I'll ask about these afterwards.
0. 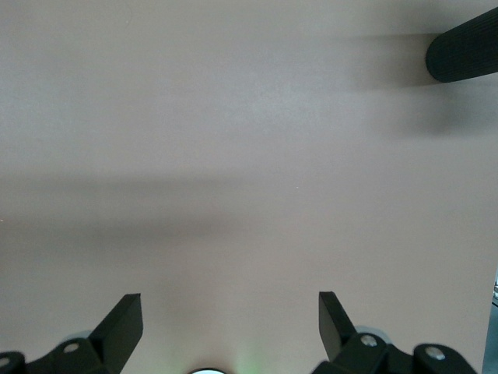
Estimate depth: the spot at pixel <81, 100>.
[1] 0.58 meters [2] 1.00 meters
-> [1] 0.58 meters
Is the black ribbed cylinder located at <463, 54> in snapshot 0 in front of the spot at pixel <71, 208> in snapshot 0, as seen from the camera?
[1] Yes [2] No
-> [1] Yes
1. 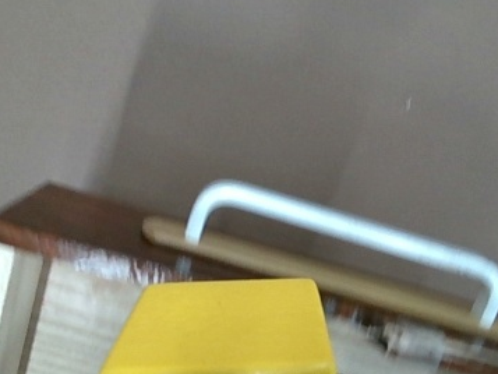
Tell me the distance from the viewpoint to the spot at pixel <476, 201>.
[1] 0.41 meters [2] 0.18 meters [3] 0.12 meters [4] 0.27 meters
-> [1] 0.41 meters
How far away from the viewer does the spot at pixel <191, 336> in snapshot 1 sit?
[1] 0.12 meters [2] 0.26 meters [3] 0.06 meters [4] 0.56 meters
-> [1] 0.12 meters
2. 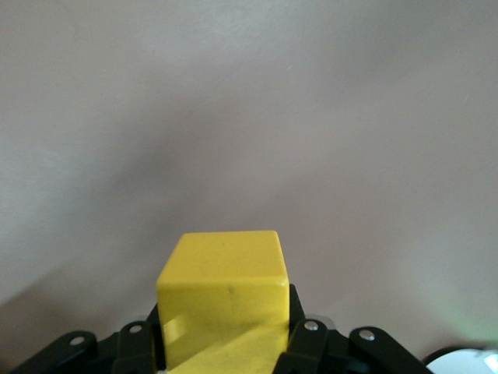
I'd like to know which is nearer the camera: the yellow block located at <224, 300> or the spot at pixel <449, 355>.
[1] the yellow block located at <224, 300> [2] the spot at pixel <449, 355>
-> [1] the yellow block located at <224, 300>
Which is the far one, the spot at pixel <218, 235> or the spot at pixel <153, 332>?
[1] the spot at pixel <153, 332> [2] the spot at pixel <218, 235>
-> [2] the spot at pixel <218, 235>
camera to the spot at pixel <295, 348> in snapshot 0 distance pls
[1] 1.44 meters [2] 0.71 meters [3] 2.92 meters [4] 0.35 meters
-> [2] 0.71 meters
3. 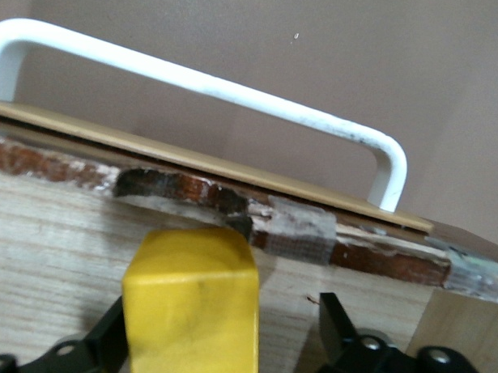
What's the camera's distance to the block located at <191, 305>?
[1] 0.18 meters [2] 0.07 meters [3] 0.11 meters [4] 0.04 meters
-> [3] 0.11 meters
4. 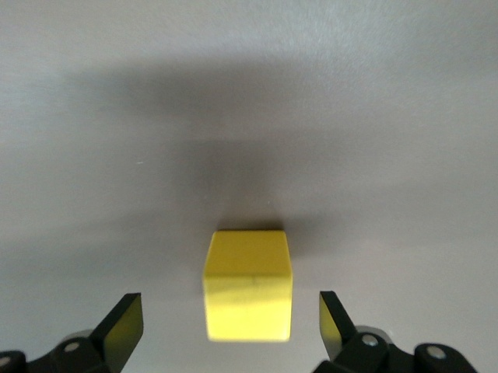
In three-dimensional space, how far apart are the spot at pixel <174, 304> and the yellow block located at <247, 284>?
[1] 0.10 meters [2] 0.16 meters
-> [1] 0.10 meters
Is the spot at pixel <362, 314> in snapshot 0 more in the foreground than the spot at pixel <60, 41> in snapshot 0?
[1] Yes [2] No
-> [2] No
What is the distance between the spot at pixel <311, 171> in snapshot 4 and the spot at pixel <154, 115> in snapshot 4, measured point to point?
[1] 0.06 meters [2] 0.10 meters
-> [2] 0.10 meters
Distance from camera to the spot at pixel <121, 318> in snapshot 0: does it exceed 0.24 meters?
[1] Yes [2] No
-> [2] No
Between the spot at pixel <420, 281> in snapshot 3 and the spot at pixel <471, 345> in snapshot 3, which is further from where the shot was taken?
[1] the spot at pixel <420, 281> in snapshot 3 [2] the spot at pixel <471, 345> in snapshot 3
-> [2] the spot at pixel <471, 345> in snapshot 3
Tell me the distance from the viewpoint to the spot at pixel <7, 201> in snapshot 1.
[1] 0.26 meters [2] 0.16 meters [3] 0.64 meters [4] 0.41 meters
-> [4] 0.41 meters
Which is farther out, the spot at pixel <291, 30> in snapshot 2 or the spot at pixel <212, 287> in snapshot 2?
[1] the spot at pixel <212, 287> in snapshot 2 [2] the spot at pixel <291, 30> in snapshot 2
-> [2] the spot at pixel <291, 30> in snapshot 2
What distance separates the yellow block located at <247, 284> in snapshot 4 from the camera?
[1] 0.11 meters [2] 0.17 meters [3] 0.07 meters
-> [2] 0.17 meters
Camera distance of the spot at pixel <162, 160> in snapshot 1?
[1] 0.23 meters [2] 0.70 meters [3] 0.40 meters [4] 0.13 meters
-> [3] 0.40 meters
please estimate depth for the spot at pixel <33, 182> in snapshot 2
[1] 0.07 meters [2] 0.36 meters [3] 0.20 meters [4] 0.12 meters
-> [2] 0.36 meters
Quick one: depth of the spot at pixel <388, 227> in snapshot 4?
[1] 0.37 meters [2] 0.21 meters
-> [2] 0.21 meters
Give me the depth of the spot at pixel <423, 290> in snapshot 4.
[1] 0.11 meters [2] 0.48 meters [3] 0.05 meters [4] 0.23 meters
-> [4] 0.23 meters
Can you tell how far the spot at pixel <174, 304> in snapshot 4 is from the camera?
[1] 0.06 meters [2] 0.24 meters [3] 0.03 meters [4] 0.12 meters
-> [2] 0.24 meters
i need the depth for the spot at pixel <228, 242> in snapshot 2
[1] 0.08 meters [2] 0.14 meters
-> [2] 0.14 meters
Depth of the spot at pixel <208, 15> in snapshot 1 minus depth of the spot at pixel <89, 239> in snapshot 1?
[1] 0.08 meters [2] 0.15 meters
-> [2] 0.15 meters
